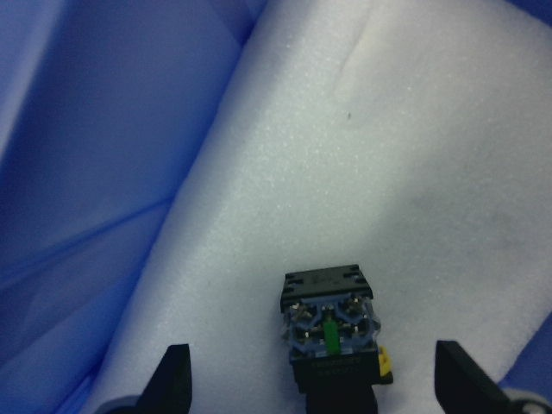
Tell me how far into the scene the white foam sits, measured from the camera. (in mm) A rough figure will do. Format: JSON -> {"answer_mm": 166}
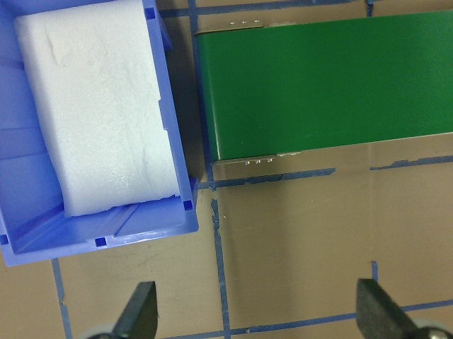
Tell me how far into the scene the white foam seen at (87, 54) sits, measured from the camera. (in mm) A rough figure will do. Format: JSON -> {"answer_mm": 411}
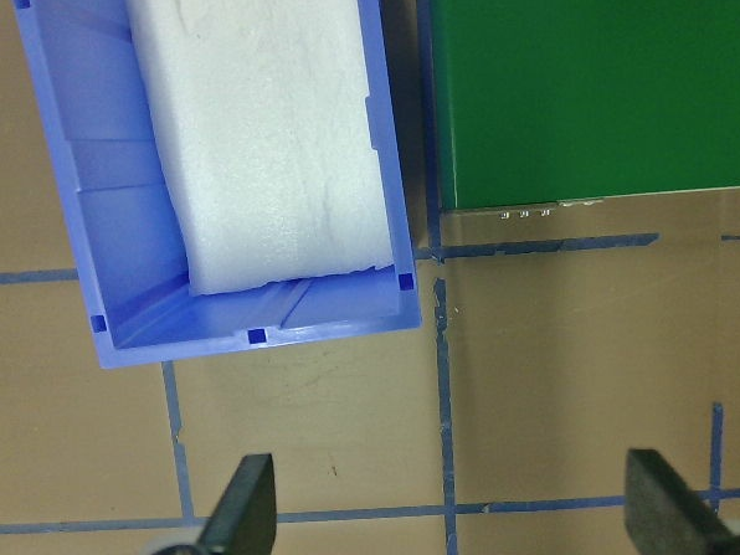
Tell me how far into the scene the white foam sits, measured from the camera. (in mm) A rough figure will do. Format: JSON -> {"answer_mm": 424}
